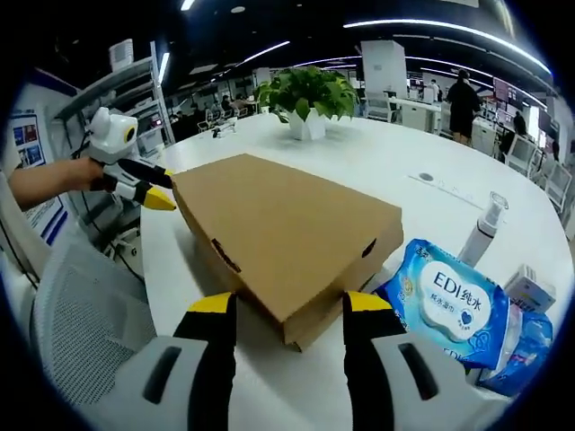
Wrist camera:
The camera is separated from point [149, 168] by 0.255 m.
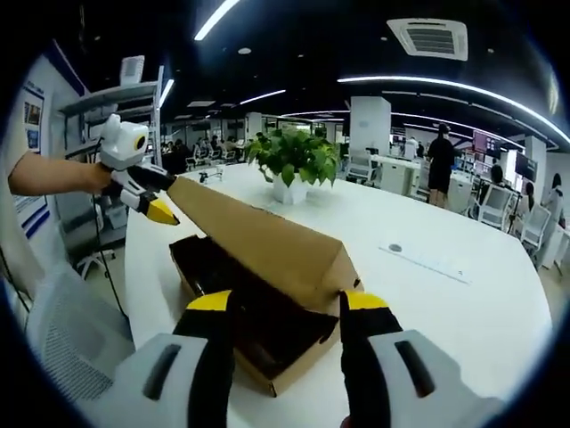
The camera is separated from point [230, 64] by 2.937 m.
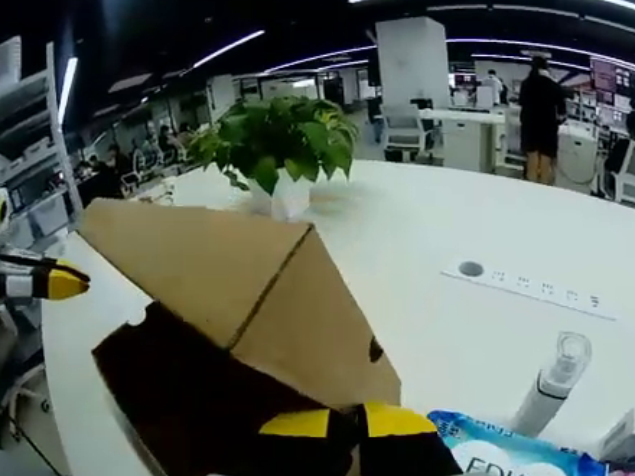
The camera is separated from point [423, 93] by 4.782 m.
